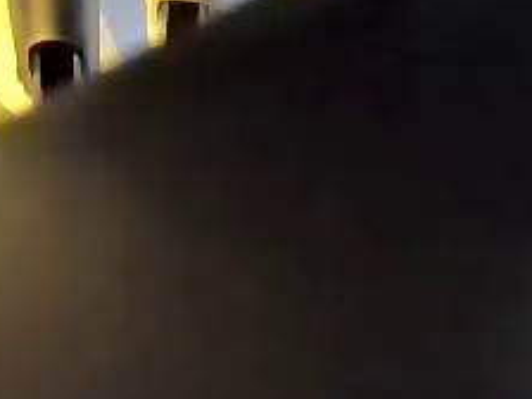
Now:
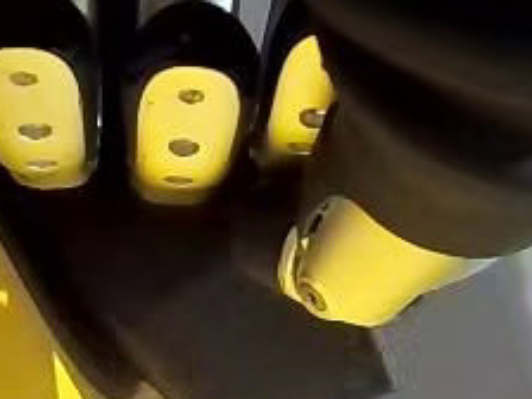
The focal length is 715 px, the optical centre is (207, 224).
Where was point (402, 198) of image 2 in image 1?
moved
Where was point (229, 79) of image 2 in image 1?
moved
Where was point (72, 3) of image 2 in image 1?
moved
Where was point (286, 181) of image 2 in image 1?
moved
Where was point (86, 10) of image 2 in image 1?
moved
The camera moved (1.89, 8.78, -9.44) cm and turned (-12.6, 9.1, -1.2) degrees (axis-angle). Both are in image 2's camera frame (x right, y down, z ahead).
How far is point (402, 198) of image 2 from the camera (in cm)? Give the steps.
Same point in image 1: it moved, so can't triangulate
Depth: about 7.8 cm
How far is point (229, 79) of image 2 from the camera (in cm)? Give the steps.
Same point in image 1: it moved, so can't triangulate
Depth: about 9.0 cm
